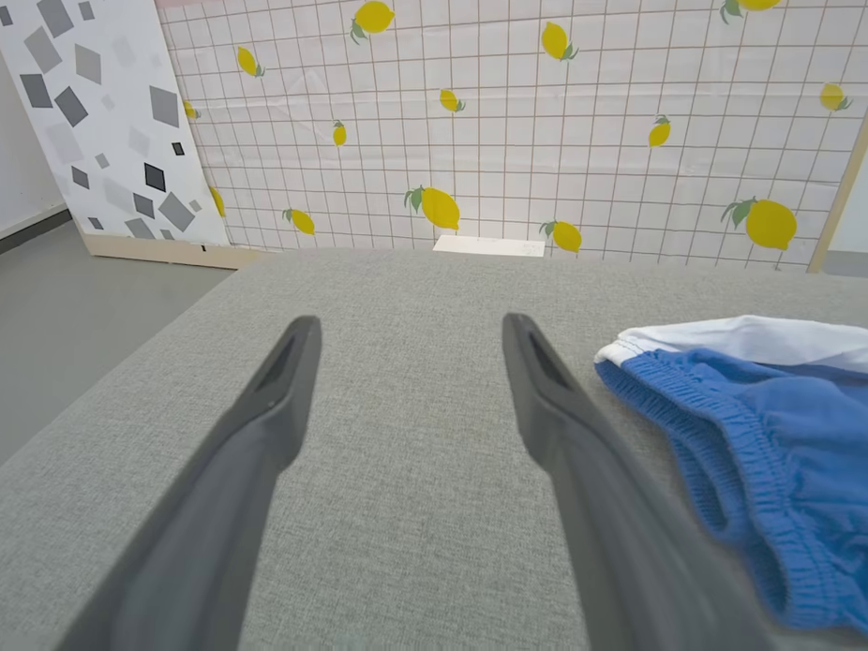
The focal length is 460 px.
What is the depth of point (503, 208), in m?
0.93
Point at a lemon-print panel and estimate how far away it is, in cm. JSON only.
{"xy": [545, 117], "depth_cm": 81.2}
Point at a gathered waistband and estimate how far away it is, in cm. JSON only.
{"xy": [732, 465], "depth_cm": 18.9}
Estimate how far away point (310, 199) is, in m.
1.07
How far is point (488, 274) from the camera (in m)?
0.41
